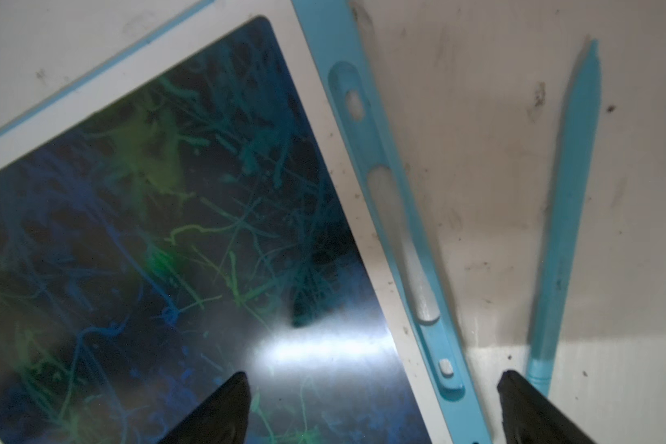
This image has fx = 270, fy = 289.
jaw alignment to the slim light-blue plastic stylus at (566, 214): Right by 7 cm, then up by 5 cm
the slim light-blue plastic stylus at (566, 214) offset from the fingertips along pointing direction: 2 cm
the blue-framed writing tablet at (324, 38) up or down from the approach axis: Up
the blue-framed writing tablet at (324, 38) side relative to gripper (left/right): Left
